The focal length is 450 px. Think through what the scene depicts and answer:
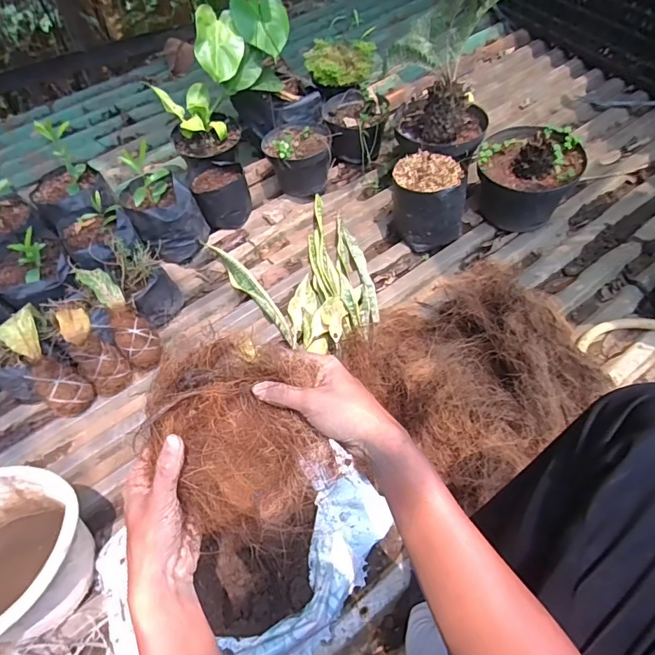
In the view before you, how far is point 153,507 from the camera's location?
376 millimetres

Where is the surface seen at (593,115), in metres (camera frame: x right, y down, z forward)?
(0.755, -0.602, 1.266)

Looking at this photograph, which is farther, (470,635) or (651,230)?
(651,230)

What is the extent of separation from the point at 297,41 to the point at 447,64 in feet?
2.810

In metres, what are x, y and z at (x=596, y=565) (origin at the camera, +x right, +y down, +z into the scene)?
(0.206, 0.182, 0.342)

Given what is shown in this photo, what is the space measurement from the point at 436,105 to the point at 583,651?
98.6 centimetres

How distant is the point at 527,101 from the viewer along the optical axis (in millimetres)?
1354

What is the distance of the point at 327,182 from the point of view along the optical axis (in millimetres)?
1200

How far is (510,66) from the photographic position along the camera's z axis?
1.456 meters

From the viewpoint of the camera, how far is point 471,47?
1.509 m

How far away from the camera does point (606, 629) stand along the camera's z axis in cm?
33.2

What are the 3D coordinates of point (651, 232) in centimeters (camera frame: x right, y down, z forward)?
(74.5, -21.8, 102.4)

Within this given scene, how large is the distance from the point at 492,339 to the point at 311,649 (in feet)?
1.791

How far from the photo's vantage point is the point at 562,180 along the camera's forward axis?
932 mm

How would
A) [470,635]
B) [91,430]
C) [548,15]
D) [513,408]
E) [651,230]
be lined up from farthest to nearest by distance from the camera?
[548,15] > [651,230] > [91,430] > [513,408] > [470,635]

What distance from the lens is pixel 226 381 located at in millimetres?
420

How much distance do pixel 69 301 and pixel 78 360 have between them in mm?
132

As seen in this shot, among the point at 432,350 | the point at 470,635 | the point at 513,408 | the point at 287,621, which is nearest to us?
the point at 470,635

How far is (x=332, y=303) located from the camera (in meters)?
0.905

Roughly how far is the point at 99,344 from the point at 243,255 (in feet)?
1.259

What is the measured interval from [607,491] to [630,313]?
702 mm

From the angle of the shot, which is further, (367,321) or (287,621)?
(367,321)

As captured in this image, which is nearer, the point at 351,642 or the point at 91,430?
the point at 351,642
